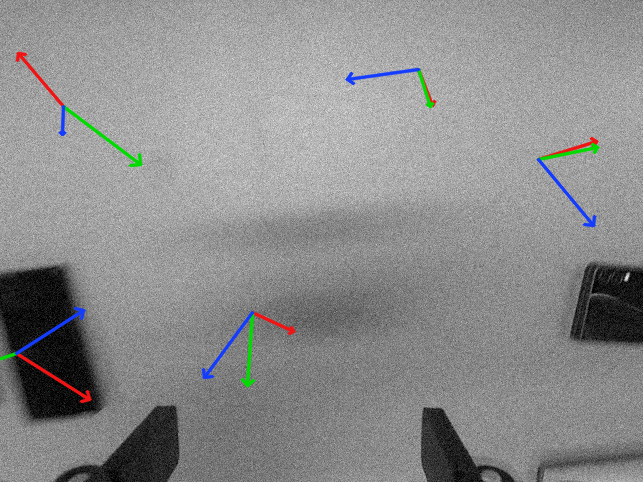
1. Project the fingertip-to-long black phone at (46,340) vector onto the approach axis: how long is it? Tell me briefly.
Around 23.7 cm forward.
